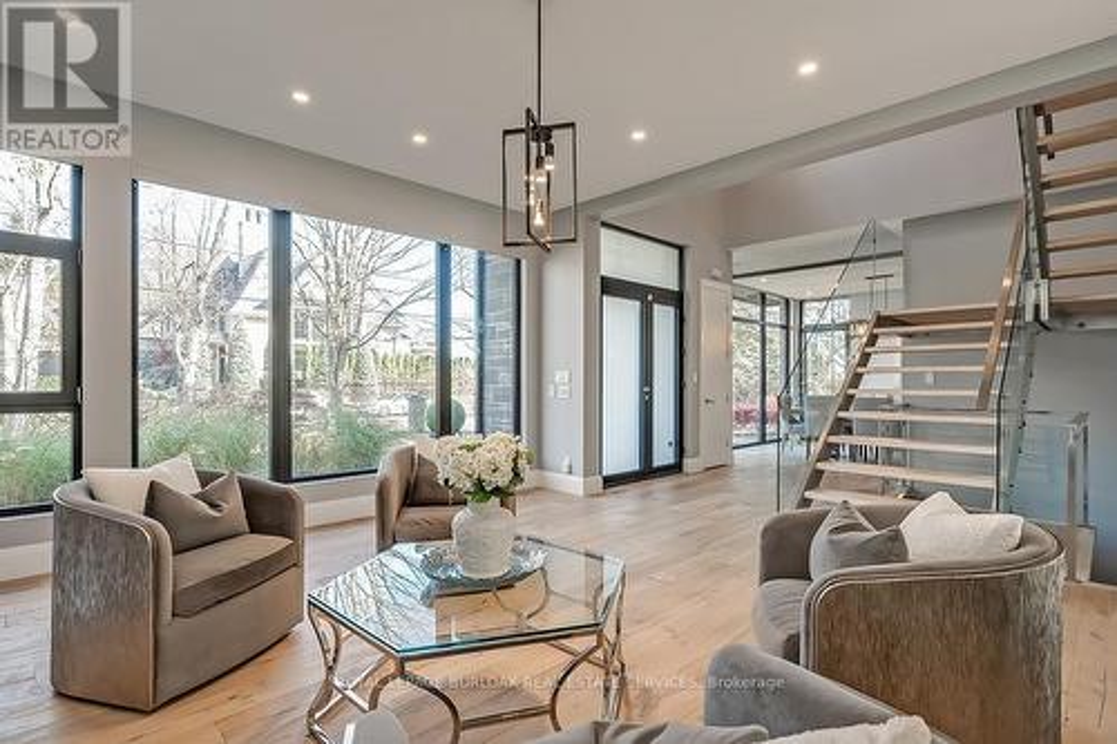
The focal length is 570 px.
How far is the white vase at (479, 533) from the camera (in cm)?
228.3
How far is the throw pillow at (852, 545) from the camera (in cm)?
181.8
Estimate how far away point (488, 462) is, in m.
2.244
